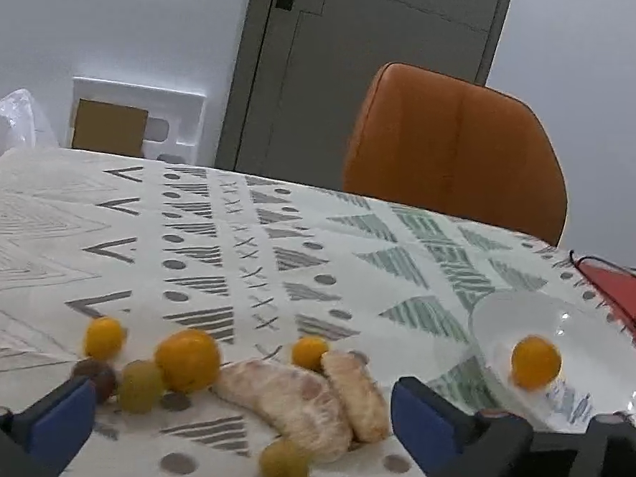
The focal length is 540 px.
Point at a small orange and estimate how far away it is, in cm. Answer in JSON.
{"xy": [185, 356], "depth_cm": 28.8}
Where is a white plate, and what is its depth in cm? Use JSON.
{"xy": [608, 376], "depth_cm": 37.9}
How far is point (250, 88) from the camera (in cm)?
172.8
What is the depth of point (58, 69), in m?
1.652
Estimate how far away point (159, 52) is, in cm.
165.5
